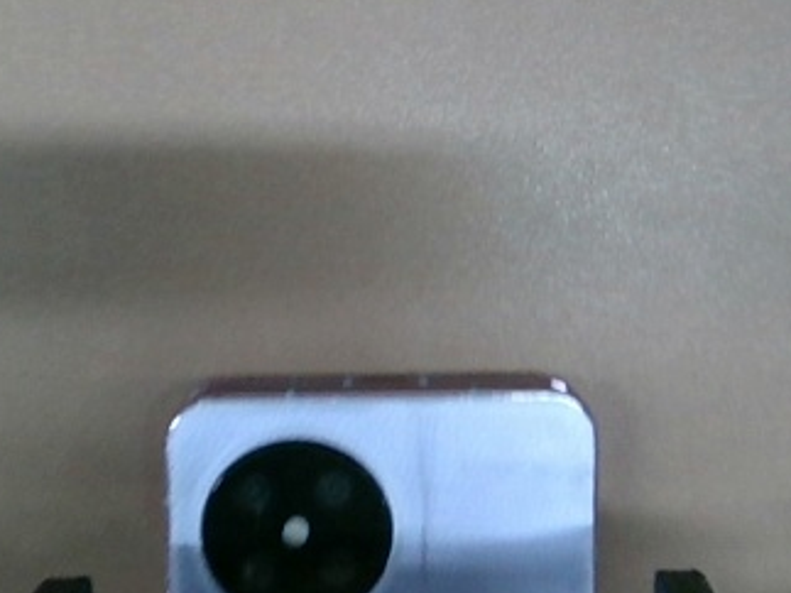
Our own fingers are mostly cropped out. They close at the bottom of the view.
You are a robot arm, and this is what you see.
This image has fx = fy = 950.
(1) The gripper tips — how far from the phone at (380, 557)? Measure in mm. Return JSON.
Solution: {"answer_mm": 6}
